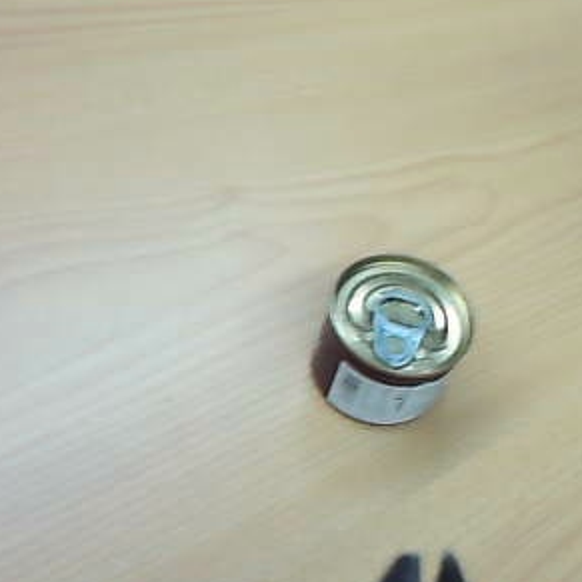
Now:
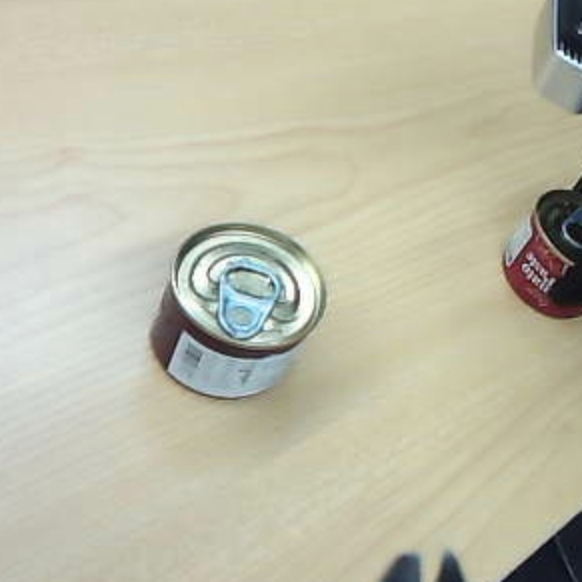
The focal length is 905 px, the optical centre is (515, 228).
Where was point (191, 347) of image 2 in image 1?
[349, 376]
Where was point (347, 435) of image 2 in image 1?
[497, 461]
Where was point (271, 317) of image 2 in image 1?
[422, 345]
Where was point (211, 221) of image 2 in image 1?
[363, 252]
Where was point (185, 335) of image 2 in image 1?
[343, 364]
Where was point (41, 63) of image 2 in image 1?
[202, 106]
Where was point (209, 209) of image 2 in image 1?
[361, 240]
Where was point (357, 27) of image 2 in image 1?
[490, 54]
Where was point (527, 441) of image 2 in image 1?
out of view
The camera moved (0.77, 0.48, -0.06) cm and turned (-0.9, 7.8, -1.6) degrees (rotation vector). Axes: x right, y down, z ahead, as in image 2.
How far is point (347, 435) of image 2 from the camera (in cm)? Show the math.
In image 1: (497, 461)
Lens distortion: small
Corrected for the turn = (497, 461) rotated by (0.9, -7.8, 1.6) degrees = (367, 446)
Parallax in x = 367 − 347 = 20 px
Pixels from centre = 367 − 515 = -148 px
Depth = (focal length × move right − pixels from centre × move ahead) / parallax = (905 × 0.77 − (-148) × (-0.06)) / 20 = (696.85 − 8.88) / 20 = 687.97 / 20 = 34.4 cm
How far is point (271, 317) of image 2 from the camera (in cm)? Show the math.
In image 1: (422, 345)
Lens distortion: small
Corrected for the turn = (422, 345) rotated by (0.9, -7.8, 1.6) degrees = (292, 329)
Parallax in x = 292 − 271 = 21 px
Pixels from centre = 292 − 515 = -223 px
Depth = (focal length × move right − pixels from centre × move ahead) / parallax = (905 × 0.77 − (-223) × (-0.06)) / 21 = (696.85 − 13.38) / 21 = 683.47 / 21 = 32.5 cm
